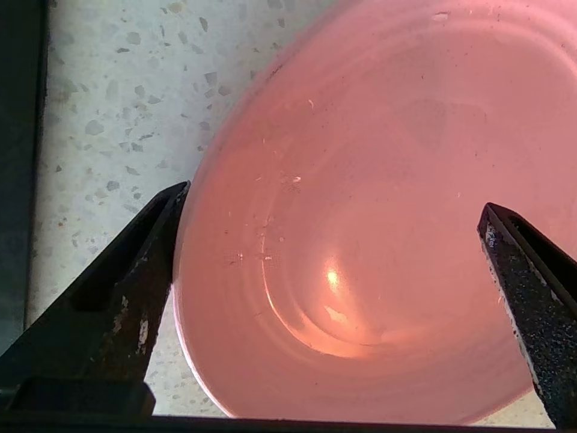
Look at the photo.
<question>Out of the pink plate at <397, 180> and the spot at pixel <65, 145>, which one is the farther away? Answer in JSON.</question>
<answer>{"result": "pink plate at <397, 180>"}</answer>
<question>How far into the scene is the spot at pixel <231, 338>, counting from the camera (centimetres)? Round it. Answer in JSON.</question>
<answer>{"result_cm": 13}</answer>
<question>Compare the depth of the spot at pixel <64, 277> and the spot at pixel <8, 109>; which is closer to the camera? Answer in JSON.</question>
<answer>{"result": "spot at pixel <8, 109>"}</answer>
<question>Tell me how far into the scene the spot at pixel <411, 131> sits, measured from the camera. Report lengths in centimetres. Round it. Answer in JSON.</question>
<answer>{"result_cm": 14}</answer>
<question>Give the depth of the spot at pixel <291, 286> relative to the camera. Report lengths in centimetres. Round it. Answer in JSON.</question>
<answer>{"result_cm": 14}</answer>
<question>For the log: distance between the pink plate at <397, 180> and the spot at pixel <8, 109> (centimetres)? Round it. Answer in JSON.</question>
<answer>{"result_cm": 12}</answer>
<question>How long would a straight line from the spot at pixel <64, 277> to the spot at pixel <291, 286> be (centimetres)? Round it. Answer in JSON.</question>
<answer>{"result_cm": 8}</answer>
